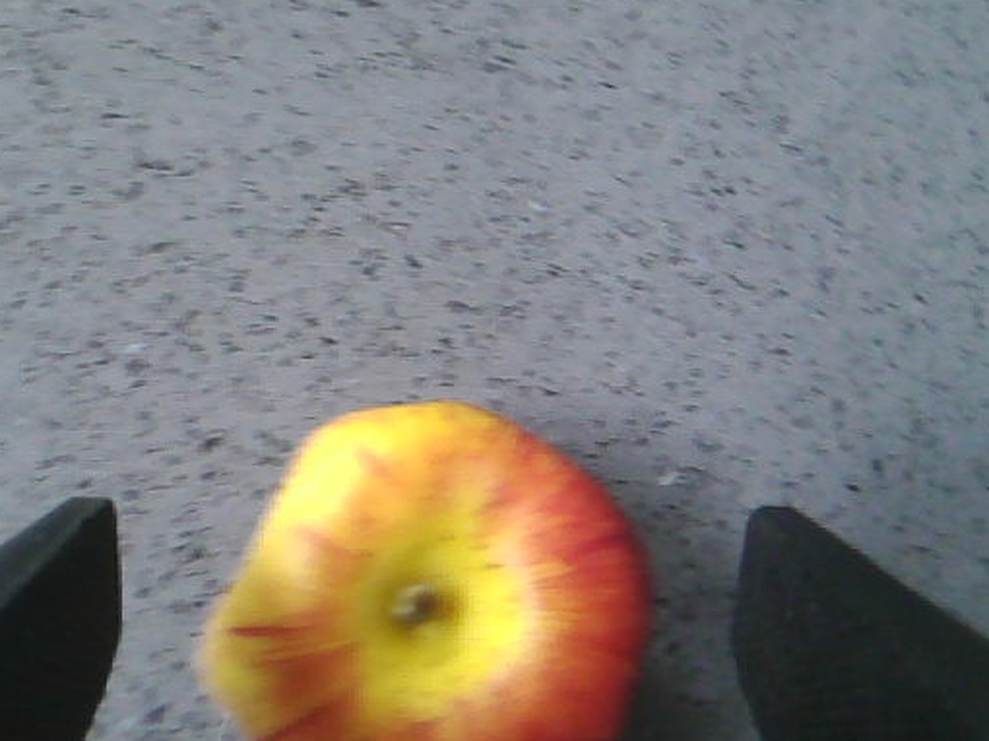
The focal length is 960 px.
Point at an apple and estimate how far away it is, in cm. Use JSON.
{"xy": [439, 623], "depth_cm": 13.7}
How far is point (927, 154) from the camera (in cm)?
23.7
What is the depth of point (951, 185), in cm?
23.5
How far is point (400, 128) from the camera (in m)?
0.235
